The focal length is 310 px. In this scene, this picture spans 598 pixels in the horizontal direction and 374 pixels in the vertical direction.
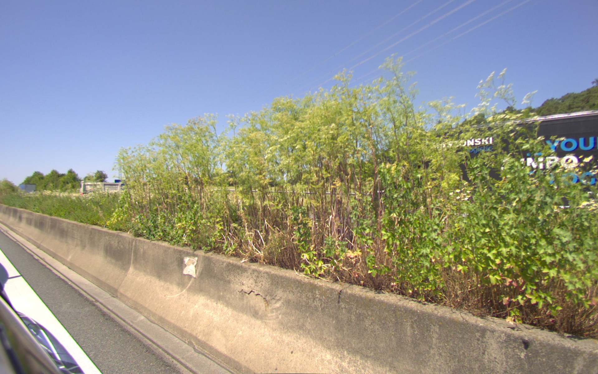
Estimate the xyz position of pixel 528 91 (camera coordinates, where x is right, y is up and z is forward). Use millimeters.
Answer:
(1581, 617, 2100)

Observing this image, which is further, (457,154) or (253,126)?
(253,126)

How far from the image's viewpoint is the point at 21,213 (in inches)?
477

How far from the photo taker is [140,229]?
183 inches

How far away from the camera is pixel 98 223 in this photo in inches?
252

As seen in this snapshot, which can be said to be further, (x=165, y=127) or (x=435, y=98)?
(x=165, y=127)

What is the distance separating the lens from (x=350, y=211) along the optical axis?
9.71 feet

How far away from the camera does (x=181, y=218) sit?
388 centimetres

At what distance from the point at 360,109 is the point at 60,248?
7605mm

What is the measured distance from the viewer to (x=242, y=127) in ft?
13.9

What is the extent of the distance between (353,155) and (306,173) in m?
0.49

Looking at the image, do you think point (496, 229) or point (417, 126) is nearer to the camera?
point (417, 126)

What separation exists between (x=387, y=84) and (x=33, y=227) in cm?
1199

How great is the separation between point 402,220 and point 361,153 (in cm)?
75

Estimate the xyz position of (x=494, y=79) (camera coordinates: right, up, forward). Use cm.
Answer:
(146, 76, 228)

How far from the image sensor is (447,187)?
2.65 m

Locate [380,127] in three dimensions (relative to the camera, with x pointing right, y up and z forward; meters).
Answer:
(0.83, 0.54, 2.99)

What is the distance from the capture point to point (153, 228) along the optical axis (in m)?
4.60

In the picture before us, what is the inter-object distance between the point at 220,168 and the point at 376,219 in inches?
76.7

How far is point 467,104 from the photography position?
2.26 meters

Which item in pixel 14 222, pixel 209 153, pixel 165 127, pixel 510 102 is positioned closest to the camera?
pixel 510 102

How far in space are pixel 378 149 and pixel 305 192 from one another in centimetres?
119

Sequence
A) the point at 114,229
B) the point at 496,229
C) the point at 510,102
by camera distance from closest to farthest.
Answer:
1. the point at 510,102
2. the point at 496,229
3. the point at 114,229
